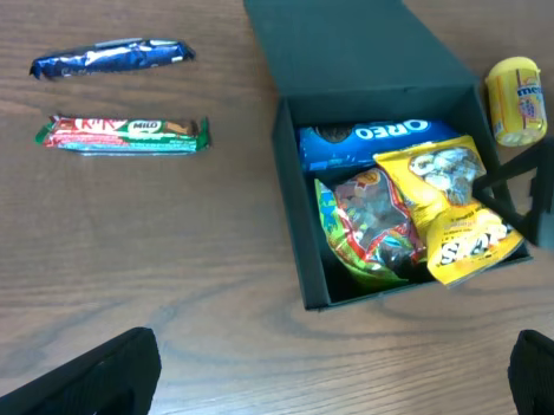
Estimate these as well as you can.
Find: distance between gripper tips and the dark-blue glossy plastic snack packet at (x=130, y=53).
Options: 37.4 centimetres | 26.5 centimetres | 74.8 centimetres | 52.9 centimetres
37.4 centimetres
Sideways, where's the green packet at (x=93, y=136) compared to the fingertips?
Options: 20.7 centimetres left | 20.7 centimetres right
20.7 centimetres left
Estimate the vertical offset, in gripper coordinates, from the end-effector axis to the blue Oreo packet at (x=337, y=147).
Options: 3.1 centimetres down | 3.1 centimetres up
3.1 centimetres down
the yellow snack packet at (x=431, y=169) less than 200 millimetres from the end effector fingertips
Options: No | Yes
No
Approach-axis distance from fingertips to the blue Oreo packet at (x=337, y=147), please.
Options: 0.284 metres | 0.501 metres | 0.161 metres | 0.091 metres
0.284 metres
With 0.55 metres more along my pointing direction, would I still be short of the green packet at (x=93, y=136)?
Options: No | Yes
No
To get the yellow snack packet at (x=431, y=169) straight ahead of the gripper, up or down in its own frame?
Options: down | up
down
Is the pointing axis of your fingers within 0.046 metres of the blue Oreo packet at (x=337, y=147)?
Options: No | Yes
Yes
